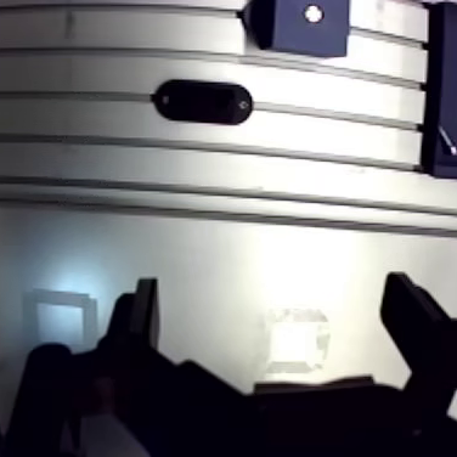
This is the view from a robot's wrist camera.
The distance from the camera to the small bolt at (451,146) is 48.4 centimetres.
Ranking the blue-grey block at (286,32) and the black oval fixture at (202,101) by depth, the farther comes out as the black oval fixture.
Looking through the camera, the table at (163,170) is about 51.7 centimetres away.
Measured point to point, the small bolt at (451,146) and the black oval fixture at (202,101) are 29.9 centimetres apart.
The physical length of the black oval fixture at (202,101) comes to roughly 10.9 centimetres.
